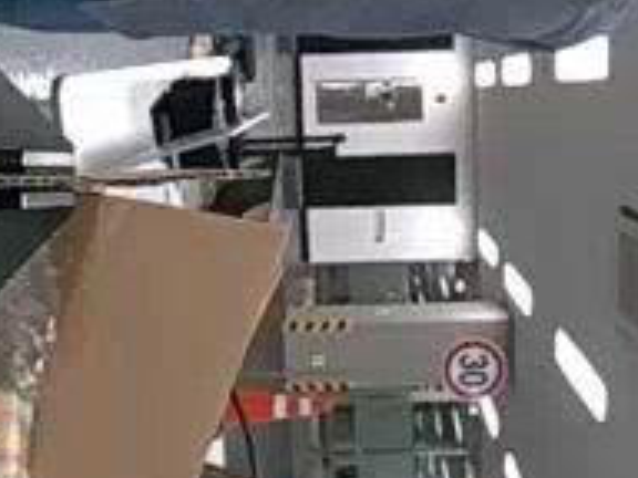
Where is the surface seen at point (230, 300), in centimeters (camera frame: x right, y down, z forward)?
(-2.9, 2.0, 24.6)

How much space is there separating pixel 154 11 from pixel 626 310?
423.9 centimetres

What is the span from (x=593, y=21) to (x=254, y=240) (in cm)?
74.7

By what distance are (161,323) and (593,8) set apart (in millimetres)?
737

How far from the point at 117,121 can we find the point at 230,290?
1033 millimetres

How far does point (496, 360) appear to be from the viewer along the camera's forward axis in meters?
4.881

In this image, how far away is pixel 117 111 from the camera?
120.9cm

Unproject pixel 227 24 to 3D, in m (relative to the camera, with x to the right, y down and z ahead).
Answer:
(-0.098, -0.232, 0.766)

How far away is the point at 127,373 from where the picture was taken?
0.239m

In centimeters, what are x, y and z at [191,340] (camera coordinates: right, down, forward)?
(-4.2, 3.3, 24.5)

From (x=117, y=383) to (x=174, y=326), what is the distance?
0.025 metres

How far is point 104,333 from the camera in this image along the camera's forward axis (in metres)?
0.230

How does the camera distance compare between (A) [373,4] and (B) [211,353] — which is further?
(A) [373,4]

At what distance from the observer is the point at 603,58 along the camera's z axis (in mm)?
4558

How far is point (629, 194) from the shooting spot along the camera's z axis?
4.231 m

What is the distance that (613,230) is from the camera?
14.950 feet

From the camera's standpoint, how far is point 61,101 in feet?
3.325

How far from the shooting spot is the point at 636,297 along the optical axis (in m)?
4.197
